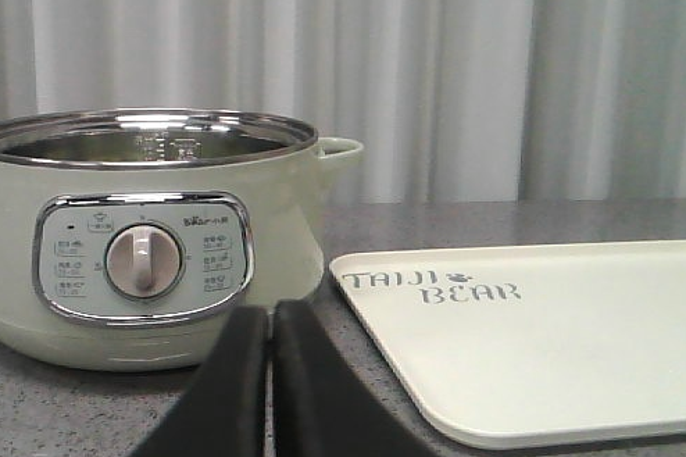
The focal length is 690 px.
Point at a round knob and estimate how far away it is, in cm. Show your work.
Pixel: (143, 261)
Edge pixels: (106, 261), (181, 261)
Apparent size = 181 - 106 = 75 px
Real size: about 3.9 cm
Distance = focal length * real size / apparent size = 690 * 3.9 / 75 = 35.9 cm
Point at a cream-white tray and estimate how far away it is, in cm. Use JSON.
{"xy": [540, 345], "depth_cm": 44.9}
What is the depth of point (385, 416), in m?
0.08
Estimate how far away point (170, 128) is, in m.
0.59
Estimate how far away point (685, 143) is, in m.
0.85
